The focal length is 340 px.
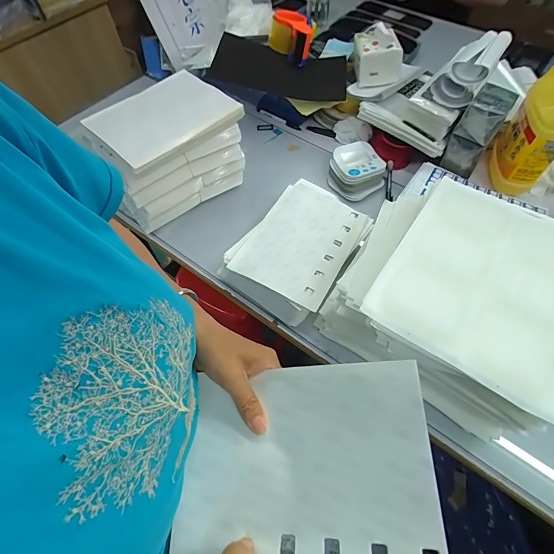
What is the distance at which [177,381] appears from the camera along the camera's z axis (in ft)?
0.85

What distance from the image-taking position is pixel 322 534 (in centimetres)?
28.1

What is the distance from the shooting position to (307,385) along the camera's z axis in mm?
313

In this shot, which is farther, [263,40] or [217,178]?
[263,40]

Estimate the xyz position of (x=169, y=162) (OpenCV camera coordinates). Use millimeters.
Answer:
(-181, -192, 569)

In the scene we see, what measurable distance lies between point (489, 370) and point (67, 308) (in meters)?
0.39

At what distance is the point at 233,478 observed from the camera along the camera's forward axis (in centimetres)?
31.2

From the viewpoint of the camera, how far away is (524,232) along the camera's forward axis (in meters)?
0.44

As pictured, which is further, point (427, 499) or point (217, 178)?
point (217, 178)

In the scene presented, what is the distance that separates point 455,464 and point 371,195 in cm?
56.5

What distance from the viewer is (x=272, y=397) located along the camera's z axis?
32.2 cm

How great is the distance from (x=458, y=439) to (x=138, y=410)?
45.2cm

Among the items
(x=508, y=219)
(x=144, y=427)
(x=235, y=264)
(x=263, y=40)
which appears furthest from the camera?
(x=263, y=40)

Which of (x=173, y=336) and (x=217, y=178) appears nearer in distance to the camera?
(x=173, y=336)

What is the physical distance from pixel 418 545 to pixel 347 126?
72.8 centimetres

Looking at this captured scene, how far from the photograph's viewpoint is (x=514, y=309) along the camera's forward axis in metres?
0.40

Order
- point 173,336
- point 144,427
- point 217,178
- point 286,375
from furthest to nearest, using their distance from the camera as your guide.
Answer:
point 217,178, point 286,375, point 173,336, point 144,427

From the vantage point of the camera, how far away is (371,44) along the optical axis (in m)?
0.65

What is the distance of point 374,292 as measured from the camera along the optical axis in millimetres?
399

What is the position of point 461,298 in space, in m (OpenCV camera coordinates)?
(0.216, 0.025, 0.398)

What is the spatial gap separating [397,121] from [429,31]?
19.73 inches

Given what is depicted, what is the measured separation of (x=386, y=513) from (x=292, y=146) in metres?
0.69

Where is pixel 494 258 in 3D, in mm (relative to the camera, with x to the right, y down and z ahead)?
(272, -23, 422)
